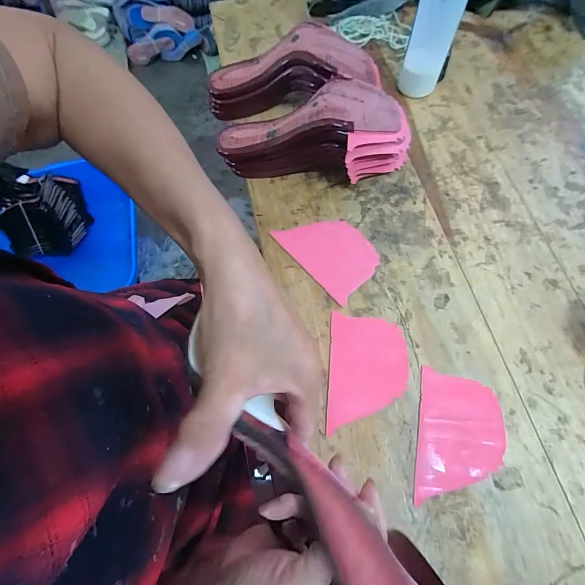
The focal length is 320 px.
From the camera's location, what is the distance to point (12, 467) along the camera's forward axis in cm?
15.5

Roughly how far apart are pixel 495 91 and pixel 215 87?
17.24 inches

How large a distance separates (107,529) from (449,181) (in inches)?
20.49

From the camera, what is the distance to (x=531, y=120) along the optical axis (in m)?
0.494

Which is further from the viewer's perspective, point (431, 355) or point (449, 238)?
point (449, 238)

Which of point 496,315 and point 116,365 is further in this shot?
point 496,315

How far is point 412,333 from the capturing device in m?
0.386

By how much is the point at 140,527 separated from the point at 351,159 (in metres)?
0.403

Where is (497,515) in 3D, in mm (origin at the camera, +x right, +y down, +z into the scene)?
(203, 221, 322)

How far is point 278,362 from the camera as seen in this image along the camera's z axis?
182 mm

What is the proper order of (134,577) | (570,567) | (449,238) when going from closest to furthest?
(134,577) → (570,567) → (449,238)

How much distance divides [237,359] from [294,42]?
1.490ft

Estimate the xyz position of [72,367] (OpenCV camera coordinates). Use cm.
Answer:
(-12.2, 4.1, 18.0)

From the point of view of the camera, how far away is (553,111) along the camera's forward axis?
1.633 feet

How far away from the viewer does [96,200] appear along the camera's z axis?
1.211 m

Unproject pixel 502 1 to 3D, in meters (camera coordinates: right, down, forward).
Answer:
(0.379, -0.524, 0.585)

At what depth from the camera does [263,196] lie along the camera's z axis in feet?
1.485

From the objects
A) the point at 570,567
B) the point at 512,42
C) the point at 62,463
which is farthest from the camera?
the point at 512,42

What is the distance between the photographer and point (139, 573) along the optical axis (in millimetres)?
194

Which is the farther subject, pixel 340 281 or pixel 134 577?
pixel 340 281

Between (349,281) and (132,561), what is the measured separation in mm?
320

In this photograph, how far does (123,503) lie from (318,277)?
0.290 meters

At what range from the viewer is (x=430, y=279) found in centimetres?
40.7
